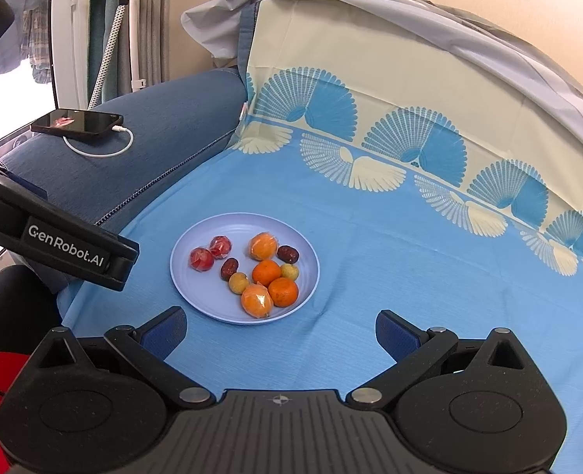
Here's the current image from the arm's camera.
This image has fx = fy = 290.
How far does the camera sit from point (470, 136) in centimeters? Round it. Just the number.

58

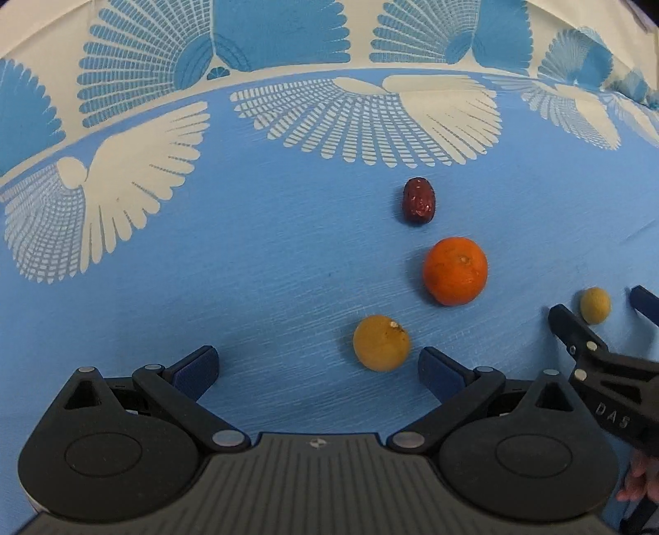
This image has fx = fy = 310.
How far does the camera sit from point (452, 372) in centimeters? Round it. Just the number.

10

